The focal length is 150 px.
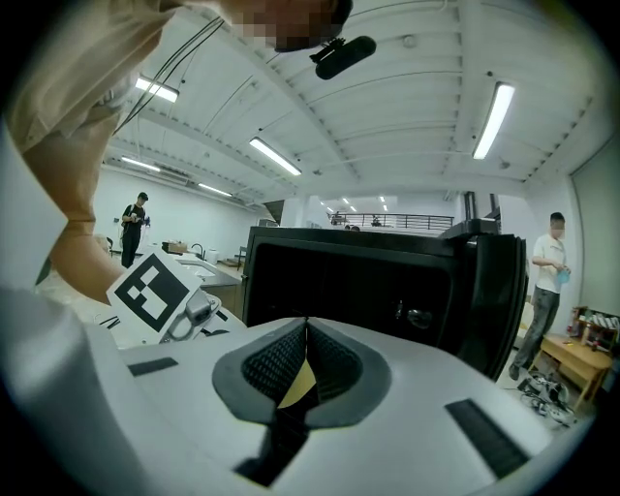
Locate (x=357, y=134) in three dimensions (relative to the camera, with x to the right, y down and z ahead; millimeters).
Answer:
(847, -1888, 2074)

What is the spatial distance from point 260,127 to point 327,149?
1385 mm

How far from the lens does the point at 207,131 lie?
2.125 m

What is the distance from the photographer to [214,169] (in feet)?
12.584

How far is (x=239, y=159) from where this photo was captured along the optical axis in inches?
117.52

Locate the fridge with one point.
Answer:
[358, 282]

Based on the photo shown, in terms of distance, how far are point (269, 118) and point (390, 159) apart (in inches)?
96.67

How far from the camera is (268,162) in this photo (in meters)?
3.450

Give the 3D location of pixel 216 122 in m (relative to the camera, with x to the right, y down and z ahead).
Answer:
(-1.666, -2.212, 1.910)

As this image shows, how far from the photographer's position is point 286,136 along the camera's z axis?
7.801 ft

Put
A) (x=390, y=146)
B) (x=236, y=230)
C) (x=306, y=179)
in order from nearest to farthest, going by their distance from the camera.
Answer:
(x=390, y=146) < (x=306, y=179) < (x=236, y=230)

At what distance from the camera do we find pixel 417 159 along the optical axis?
2276 millimetres

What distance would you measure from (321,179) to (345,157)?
3.707 feet

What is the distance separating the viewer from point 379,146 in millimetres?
2265

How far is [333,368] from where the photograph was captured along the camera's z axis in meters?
0.066

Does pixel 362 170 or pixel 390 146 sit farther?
pixel 362 170

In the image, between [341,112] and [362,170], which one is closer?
[341,112]

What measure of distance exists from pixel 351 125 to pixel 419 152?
1.348 meters
